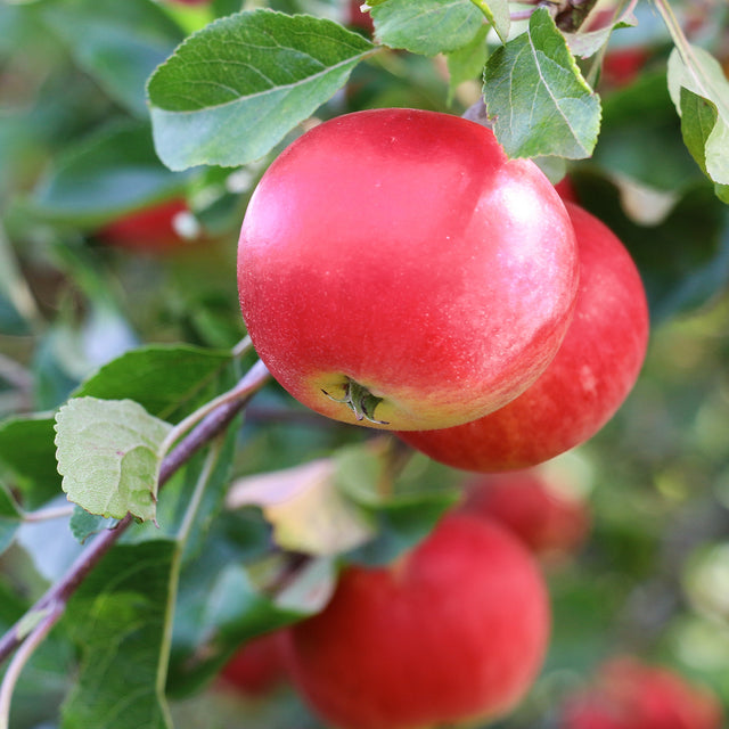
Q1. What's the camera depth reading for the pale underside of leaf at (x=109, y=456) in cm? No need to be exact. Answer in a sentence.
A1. The estimated depth of the pale underside of leaf at (x=109, y=456) from the camera is 31 cm.

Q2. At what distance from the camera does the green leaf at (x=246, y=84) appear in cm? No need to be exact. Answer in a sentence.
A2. The depth of the green leaf at (x=246, y=84) is 32 cm.

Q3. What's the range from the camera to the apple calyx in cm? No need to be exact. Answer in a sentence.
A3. In this image, the depth of the apple calyx is roughly 31 cm.

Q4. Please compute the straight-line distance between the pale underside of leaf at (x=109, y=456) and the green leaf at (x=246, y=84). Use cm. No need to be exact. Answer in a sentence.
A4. The actual distance between the pale underside of leaf at (x=109, y=456) and the green leaf at (x=246, y=84) is close to 9 cm.

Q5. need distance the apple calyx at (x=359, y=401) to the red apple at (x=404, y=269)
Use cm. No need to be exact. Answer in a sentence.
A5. In the real scene, the apple calyx at (x=359, y=401) and the red apple at (x=404, y=269) are separated by 4 cm, point to point.

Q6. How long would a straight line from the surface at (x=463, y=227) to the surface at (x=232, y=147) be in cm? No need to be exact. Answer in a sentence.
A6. The surface at (x=463, y=227) and the surface at (x=232, y=147) sit about 7 cm from each other.

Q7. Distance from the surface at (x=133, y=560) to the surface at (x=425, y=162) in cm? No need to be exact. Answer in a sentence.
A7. The 3D distance between the surface at (x=425, y=162) and the surface at (x=133, y=560) comes to 15 cm.

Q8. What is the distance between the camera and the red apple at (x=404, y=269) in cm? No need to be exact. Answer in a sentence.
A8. Looking through the camera, the red apple at (x=404, y=269) is about 28 cm away.

